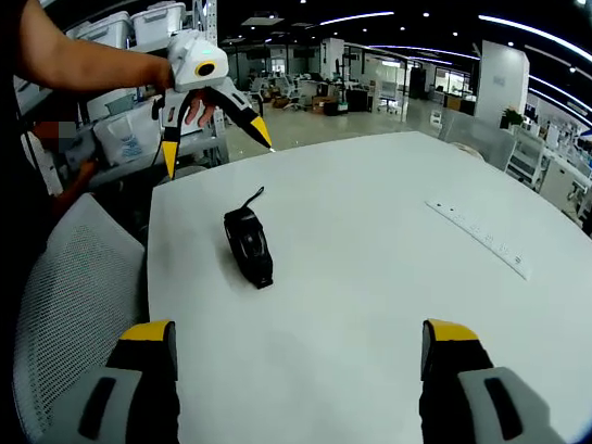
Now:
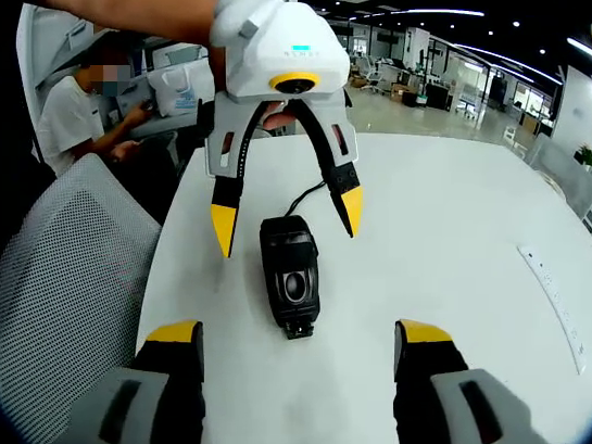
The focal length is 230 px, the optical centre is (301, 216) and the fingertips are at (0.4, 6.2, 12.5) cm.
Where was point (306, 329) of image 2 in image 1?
[268, 279]
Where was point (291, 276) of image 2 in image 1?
[248, 235]
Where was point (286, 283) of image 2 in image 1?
[246, 241]
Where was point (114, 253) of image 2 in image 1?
[116, 270]
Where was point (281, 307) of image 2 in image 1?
[247, 263]
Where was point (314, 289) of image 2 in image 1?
[266, 249]
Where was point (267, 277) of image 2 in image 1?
[235, 245]
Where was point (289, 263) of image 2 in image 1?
[247, 231]
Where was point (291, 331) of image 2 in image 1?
[257, 281]
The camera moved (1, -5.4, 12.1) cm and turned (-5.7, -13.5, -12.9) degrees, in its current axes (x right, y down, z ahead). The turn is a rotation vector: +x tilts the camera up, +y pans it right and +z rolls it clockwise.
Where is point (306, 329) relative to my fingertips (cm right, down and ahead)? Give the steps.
Same point in image 1: (268, 279)
Lens distortion: too large to triangulate
Estimated depth: about 19.1 cm
Right of the camera: about 0.5 cm
Down from the camera: about 10.3 cm
Offset = (right, down, depth) - fingertips = (0.5, 10.3, 19.1) - (0.4, 6.2, 12.5) = (0.1, 4.1, 6.6) cm
Between the fingers? no
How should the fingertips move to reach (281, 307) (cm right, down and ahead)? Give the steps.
Same point in image 1: (247, 263)
Lens distortion: small
Without the rotation = (247, 263) rotated by (5.7, 13.5, 12.9) degrees = (296, 232)
Disparity in y = 232 - 307 = -75 px
Pixels from centre = 232 - 216 = 16 px
Depth = (focal length * move down - pixels from centre * move ahead) / disparity = (230 * (-5.4) - 16 * 12.1) / (-75) = (-1242 - 193.6) / (-75) = -1435.6 / (-75) = 19.1 cm
Right of the camera: about -1.7 cm
Down from the camera: about 8.1 cm
Offset = (right, down, depth) - fingertips = (-1.7, 8.1, 19.1) - (0.4, 6.2, 12.5) = (-2.1, 1.9, 6.6) cm
Between the fingers? no
